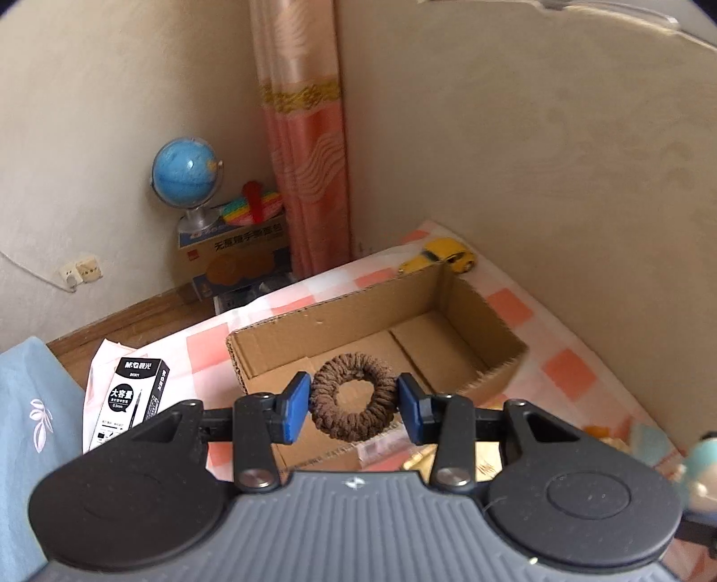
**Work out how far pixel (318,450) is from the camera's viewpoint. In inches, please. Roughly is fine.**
10 in

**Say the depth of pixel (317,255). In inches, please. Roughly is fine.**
35 in

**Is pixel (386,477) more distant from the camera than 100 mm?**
no

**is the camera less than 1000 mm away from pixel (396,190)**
yes

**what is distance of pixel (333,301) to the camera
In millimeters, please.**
308 mm

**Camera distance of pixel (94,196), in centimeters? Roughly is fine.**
81 cm

